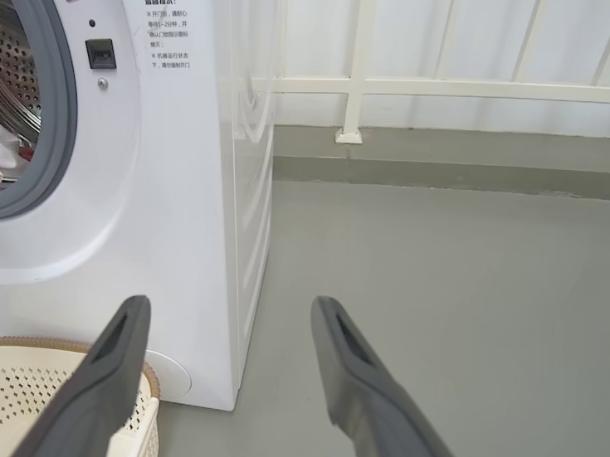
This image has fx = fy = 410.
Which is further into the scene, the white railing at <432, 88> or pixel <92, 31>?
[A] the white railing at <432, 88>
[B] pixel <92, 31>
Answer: [A]
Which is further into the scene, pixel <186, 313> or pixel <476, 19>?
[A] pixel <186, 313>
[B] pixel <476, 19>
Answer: [B]
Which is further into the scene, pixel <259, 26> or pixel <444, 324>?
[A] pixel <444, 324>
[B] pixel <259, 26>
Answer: [A]
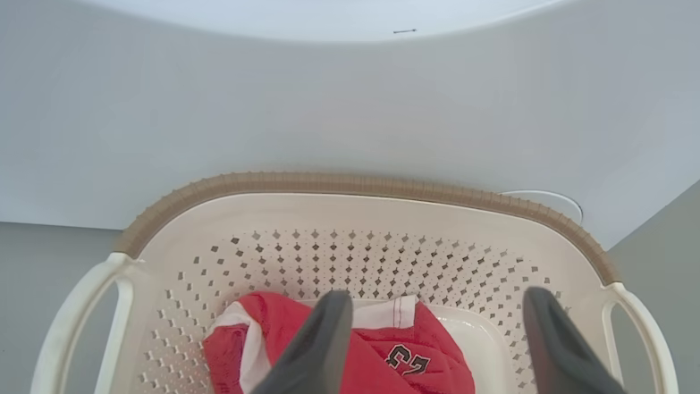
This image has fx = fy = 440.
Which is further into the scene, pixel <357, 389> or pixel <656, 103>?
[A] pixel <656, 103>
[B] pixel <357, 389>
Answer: [B]
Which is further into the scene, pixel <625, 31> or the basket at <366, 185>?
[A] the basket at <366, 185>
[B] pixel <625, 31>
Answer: [A]
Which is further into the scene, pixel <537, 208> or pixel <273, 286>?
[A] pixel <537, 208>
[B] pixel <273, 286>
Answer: [B]
